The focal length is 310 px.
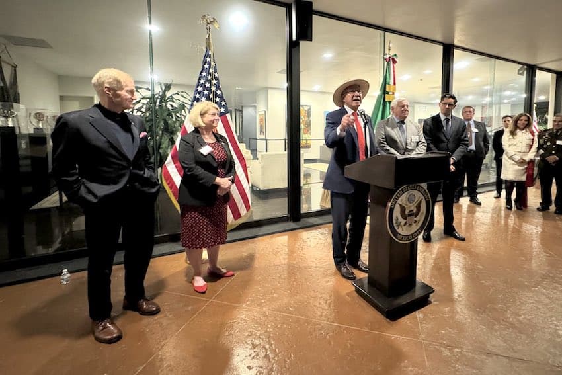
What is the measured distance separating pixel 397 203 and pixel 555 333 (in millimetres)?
1162

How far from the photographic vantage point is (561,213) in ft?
14.4

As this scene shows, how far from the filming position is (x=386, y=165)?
188cm

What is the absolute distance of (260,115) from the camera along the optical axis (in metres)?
3.99

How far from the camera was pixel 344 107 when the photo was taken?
2.46 m

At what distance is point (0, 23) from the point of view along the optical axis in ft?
8.52

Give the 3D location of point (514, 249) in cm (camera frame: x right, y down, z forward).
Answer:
(237, 62, 311)

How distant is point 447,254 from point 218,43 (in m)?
3.45

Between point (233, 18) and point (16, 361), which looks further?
point (233, 18)

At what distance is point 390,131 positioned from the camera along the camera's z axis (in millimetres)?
2684

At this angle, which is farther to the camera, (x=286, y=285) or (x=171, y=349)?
(x=286, y=285)

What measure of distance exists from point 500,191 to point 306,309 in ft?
17.2

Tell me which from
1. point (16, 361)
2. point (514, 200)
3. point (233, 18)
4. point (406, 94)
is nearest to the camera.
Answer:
point (16, 361)

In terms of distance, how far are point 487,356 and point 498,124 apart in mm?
6711

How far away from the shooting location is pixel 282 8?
3.74 m

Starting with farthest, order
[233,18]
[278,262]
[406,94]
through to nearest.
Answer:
[406,94]
[233,18]
[278,262]

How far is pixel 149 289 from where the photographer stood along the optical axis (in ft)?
7.84

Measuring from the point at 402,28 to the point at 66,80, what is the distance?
436 cm

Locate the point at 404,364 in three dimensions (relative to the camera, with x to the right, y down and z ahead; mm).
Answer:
(633, 906, 1572)

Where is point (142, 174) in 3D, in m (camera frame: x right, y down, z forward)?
(-0.82, -0.07, 1.82)

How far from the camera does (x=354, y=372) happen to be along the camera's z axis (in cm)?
152

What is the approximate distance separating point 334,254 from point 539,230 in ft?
9.45

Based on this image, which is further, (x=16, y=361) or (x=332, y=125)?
(x=332, y=125)
